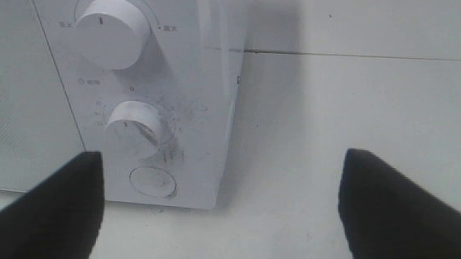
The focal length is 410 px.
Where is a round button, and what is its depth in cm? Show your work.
Location: (112, 28)
Endpoints: (95, 63), (127, 0)
Apparent size = √((127 − 95)² + (63 − 0)²) = 71 px
Physical size ≈ 3.9 cm
Depth = focal length × physical size / apparent size = 410 × 3.9 / 71 = 22.5 cm
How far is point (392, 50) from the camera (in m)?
0.522
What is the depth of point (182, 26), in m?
0.226
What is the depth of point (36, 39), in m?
0.246
